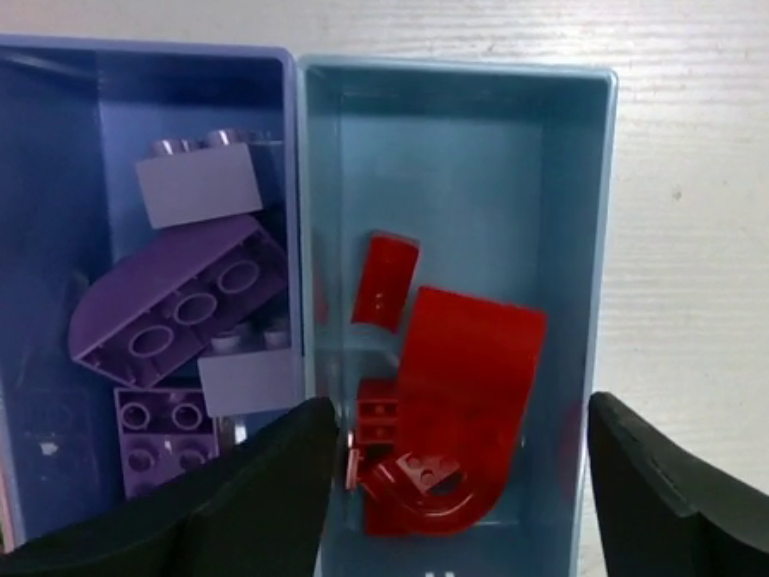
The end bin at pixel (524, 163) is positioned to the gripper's right.
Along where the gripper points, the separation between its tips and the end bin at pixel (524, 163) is 4 in.
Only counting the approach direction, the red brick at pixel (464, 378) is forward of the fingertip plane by 2 in.
